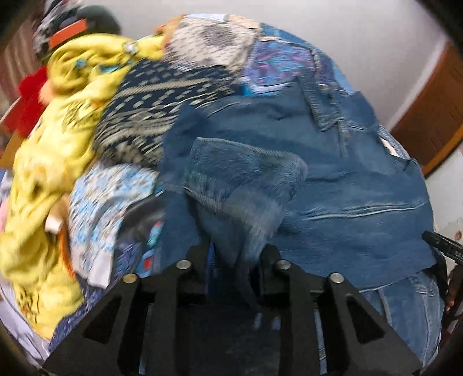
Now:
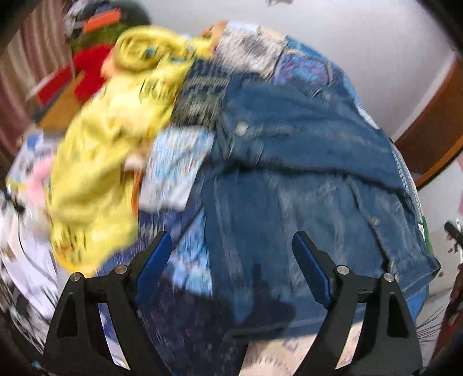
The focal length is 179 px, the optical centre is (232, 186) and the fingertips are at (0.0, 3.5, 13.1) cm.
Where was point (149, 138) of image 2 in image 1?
[67, 188]
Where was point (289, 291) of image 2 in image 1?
out of view
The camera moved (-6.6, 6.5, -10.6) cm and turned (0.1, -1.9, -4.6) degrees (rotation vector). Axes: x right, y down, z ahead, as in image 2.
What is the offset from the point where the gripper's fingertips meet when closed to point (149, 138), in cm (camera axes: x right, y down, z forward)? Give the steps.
In image 1: (67, 188)
Lens distortion: too large to triangulate
Estimated depth: about 26.9 cm
Right of the camera: about -14.0 cm
Down from the camera: about -8.0 cm
From the fingertips = (right, down, depth) - fingertips = (-14.0, -8.0, 26.9) - (0.0, 3.5, 13.1) = (-14.0, -11.5, 13.8) cm
Between the fingers? no
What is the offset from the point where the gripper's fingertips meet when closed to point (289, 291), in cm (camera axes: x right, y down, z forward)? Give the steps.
In image 1: out of view, so can't triangulate
Estimated depth: about 14.4 cm
Right of the camera: about 5.5 cm
Down from the camera: about 10.1 cm
From the fingertips = (right, down, depth) - fingertips = (5.5, 10.1, 14.4) - (0.0, 3.5, 13.1) = (5.5, 6.6, 1.3) cm
Between the fingers? no
